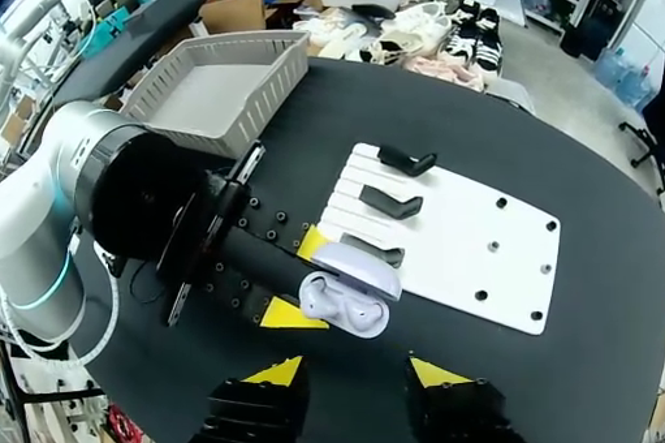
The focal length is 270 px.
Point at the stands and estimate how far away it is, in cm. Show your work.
Position in the image: (391, 203)
Edge pixels: (358, 197), (419, 210)
Span in pixels = sqrt((419 - 358)**2 + (210 - 197)**2) = 62 px
Real span ~ 6.7 cm
Depth = focal length * real span / span in pixels = 270 * 6.7 / 62 = 29.2 cm
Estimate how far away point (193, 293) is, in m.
0.311
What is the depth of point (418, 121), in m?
0.355
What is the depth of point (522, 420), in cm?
25.1
